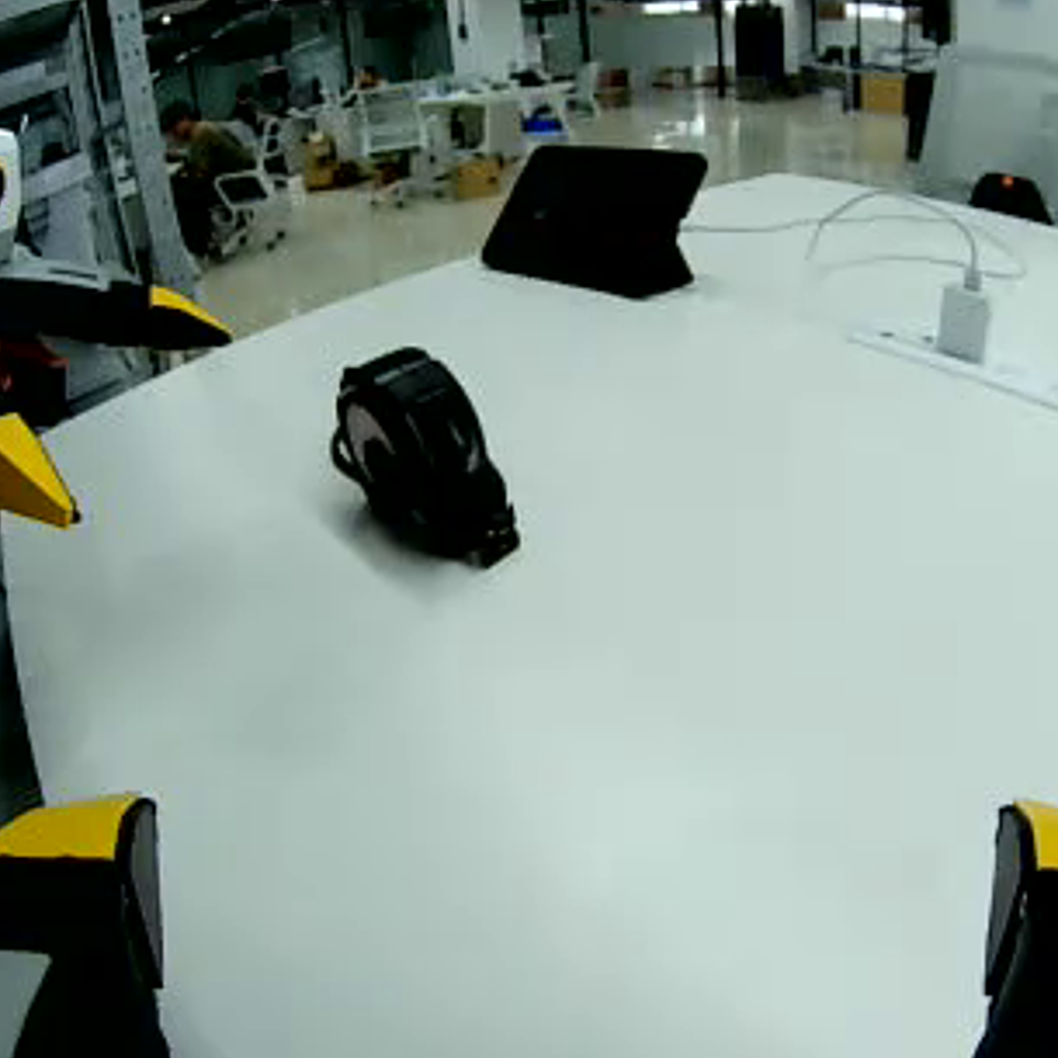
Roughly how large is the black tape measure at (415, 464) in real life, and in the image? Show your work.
True span ≈ 9.8 cm
Endpoints: (374, 362), (452, 555)
Span in the image = √((452 − 374)² + (555 − 362)²) = 208 px
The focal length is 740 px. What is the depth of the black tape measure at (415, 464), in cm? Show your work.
Distance from the camera = focal length × true span / span in the image = 740 × 9.8 / 208 = 34.9 cm
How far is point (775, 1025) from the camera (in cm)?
15.0
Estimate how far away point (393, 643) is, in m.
0.297
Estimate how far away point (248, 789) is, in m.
0.231
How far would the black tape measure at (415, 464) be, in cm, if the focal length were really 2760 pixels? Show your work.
Distance from the camera = focal length × true span / span in the image = 2760 × 9.8 / 208 = 130.0 cm
